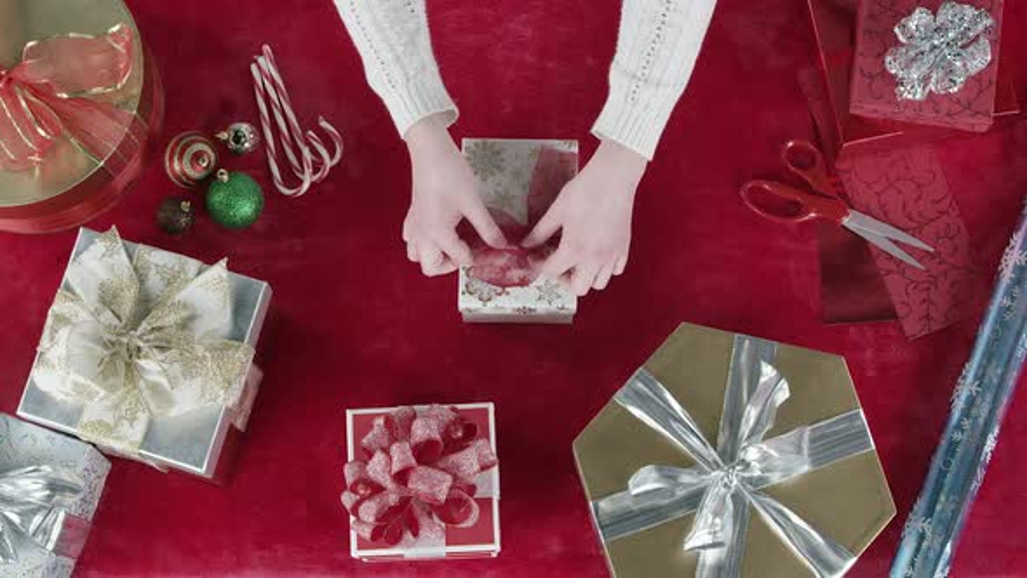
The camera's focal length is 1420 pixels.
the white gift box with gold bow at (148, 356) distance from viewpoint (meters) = 1.30
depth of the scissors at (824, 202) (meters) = 1.44
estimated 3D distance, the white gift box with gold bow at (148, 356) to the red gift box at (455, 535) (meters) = 0.33
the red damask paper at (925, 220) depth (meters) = 1.46
